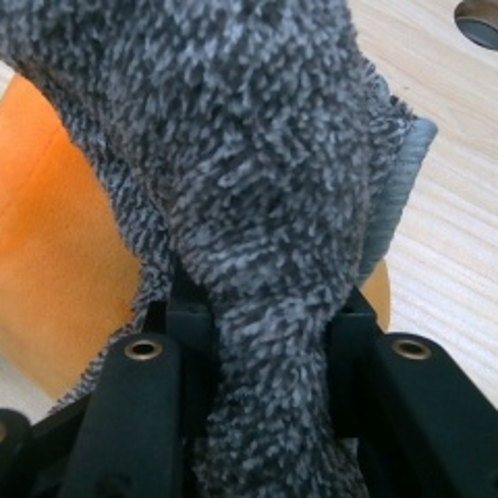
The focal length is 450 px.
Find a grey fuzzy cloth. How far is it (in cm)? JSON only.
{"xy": [245, 135], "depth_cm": 7.3}
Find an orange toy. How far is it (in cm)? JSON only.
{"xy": [42, 264], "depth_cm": 13.1}
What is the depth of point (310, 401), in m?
0.08
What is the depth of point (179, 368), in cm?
7.0
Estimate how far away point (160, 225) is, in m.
0.09
